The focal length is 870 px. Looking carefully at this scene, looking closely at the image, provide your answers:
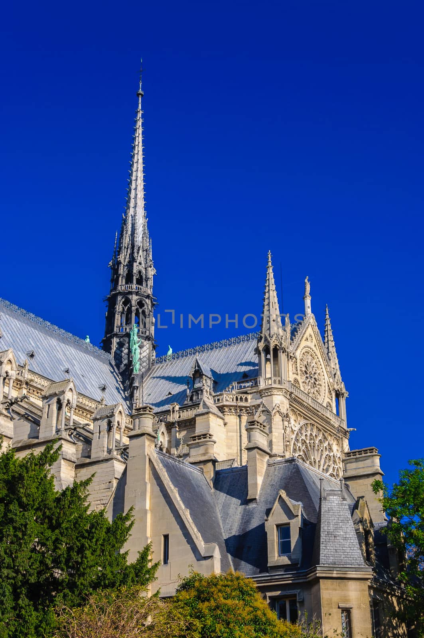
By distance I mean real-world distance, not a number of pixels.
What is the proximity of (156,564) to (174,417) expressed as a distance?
31.2 m

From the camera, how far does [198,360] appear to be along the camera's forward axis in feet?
187

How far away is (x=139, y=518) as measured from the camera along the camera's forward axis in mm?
24828

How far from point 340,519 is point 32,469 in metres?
8.30

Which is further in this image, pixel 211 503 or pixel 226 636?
pixel 211 503

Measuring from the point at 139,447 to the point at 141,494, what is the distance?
1484 mm

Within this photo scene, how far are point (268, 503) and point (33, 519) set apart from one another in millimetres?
7824

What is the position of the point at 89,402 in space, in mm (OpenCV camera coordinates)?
(-7719, 5259, 54750)

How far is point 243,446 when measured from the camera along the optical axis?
5012cm

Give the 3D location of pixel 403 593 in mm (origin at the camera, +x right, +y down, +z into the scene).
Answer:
(5561, 7949, 25094)

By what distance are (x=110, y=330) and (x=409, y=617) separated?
48.9 meters

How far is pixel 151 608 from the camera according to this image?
66.1ft

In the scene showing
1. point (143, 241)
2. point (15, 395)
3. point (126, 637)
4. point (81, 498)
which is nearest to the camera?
point (126, 637)

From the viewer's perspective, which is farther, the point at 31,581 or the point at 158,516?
the point at 158,516

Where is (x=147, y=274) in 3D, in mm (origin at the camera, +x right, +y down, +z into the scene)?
(-5350, -3738, 72125)

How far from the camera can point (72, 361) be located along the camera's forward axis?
59.4 meters

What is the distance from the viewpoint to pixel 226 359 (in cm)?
6006

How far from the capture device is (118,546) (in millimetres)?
22047

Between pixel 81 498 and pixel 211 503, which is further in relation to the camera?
pixel 211 503

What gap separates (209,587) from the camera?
21531mm

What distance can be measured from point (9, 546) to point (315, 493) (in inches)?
386

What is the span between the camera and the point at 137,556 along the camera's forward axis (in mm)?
24547

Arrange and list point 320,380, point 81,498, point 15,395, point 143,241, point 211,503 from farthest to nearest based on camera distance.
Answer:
1. point 143,241
2. point 320,380
3. point 15,395
4. point 211,503
5. point 81,498
